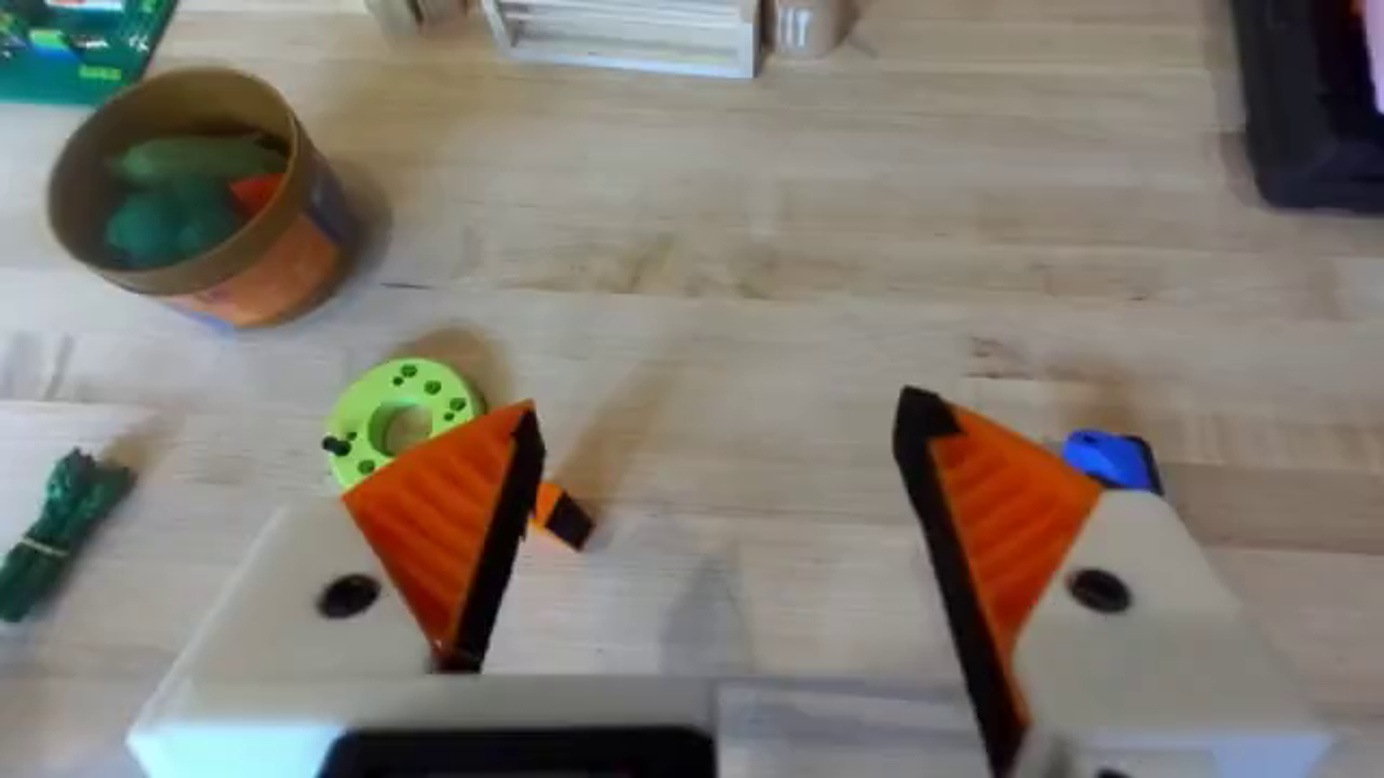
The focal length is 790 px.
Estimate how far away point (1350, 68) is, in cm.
47.0
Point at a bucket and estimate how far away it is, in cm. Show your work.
Location: (251, 282)
Edges: (120, 93), (274, 323)
Size in the image = sqrt((274 - 120)^2 + (323 - 93)^2) = 277 px
Real size ≈ 15.8 cm
Depth = focal length * real size / size in the image = 790 * 15.8 / 277 = 45.1 cm
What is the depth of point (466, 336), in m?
0.501
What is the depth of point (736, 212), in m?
0.526
